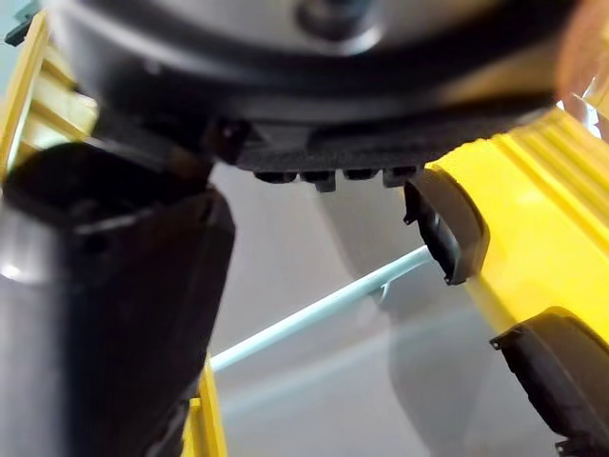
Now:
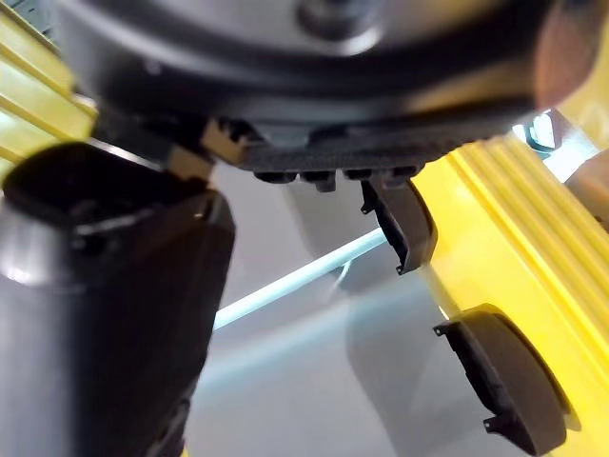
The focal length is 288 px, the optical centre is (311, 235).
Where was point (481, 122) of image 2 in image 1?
on the gripper
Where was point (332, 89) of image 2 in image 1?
on the gripper
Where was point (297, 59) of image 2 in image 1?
on the gripper
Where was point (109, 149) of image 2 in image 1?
on the gripper
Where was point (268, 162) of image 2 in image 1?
on the gripper
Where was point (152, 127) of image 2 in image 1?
on the gripper
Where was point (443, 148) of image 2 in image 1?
on the gripper
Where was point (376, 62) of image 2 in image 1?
on the gripper
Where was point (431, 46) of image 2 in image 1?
on the gripper
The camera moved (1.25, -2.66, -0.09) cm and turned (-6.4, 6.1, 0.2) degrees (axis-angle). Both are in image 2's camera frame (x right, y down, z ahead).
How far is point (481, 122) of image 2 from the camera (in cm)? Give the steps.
Match in image 1: it moves with the camera, so can't triangulate
Estimated depth ≈ 5.2 cm
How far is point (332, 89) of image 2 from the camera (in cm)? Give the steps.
Match in image 1: it moves with the camera, so can't triangulate
Estimated depth ≈ 4.5 cm
